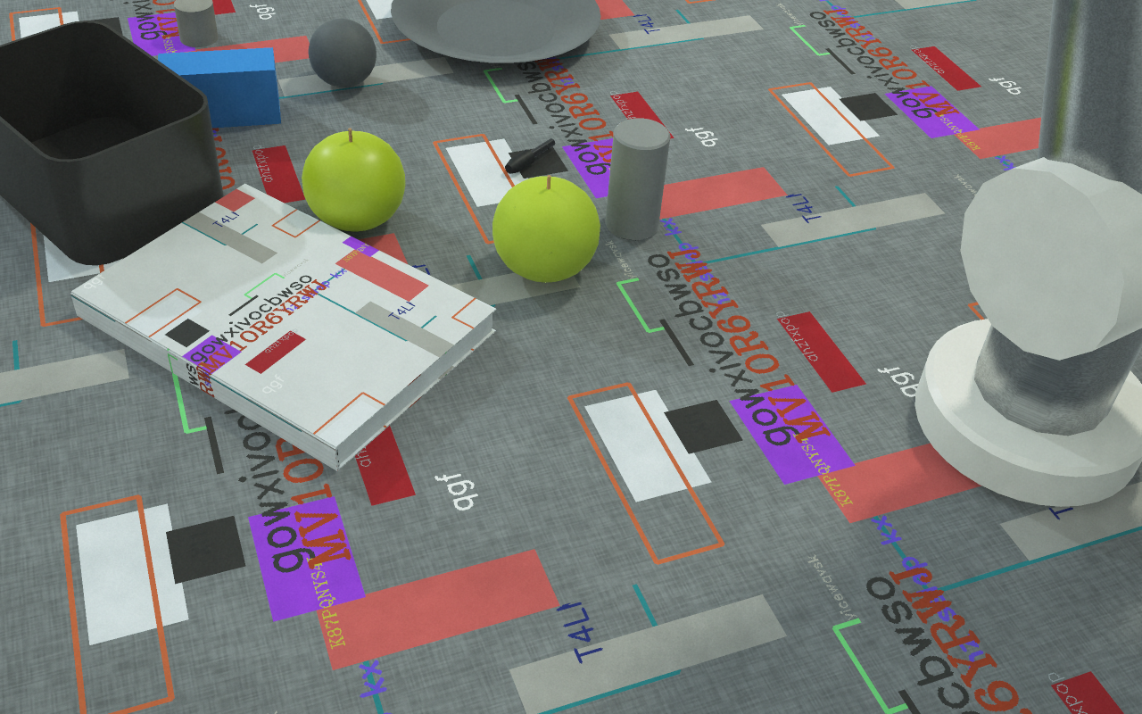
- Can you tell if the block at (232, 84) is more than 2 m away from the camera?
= No.
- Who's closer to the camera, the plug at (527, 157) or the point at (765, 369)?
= point at (765, 369)
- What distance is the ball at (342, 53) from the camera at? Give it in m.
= 1.001
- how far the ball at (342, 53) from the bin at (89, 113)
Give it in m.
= 0.207
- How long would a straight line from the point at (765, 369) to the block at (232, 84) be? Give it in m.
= 0.481
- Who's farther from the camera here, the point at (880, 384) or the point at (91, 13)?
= point at (91, 13)
